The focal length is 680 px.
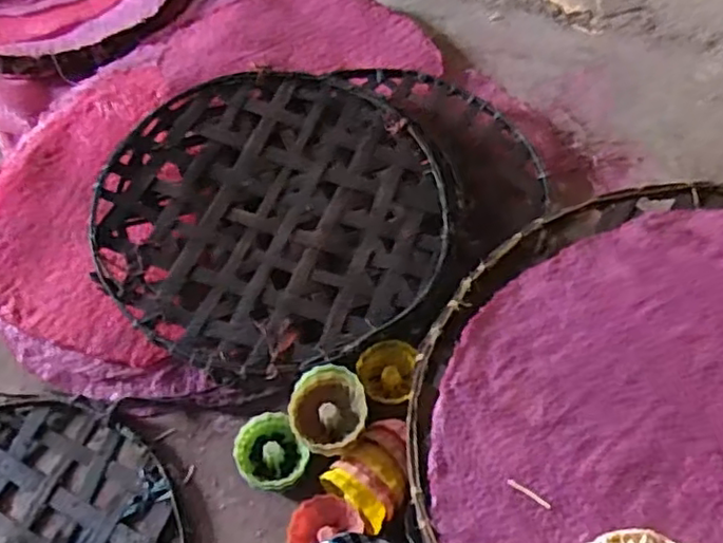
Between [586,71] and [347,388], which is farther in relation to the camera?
[586,71]

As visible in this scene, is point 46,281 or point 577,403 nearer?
point 577,403

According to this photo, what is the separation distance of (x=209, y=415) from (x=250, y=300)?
11.7 cm

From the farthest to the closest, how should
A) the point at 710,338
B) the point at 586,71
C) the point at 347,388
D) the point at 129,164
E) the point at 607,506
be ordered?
the point at 586,71 > the point at 129,164 > the point at 347,388 > the point at 710,338 > the point at 607,506

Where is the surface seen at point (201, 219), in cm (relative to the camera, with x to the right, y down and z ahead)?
(-16.7, -5.4, 70.1)

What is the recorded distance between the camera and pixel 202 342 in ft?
2.08

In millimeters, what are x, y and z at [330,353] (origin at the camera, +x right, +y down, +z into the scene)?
(-28, 75, 625)

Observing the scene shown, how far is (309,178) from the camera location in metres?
0.74

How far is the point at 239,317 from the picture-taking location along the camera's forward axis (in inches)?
25.56

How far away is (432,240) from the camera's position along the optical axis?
699 mm

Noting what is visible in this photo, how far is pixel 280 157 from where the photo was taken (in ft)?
2.45

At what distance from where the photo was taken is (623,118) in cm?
85.5

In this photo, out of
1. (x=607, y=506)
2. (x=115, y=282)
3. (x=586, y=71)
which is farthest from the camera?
(x=586, y=71)

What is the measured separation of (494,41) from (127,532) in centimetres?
75.1

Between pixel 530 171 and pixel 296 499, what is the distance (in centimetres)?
43.7

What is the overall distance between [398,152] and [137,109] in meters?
0.31

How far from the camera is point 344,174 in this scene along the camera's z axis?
0.74 metres

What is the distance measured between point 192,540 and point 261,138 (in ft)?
1.38

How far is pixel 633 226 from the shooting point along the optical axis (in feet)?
1.57

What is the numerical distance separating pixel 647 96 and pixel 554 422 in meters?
0.61

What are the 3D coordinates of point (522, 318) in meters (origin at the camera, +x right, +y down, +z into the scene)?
(0.102, 0.030, 0.438)

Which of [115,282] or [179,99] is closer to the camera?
[115,282]

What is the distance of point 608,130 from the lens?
84.0 cm
